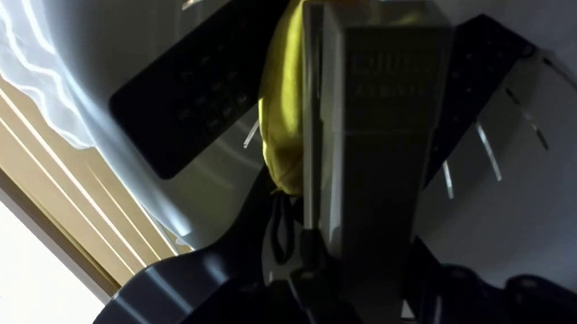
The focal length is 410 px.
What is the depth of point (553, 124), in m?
0.221
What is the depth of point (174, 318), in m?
0.194
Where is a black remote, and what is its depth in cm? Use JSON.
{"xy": [191, 93], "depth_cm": 17.1}
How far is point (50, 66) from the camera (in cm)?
33.4
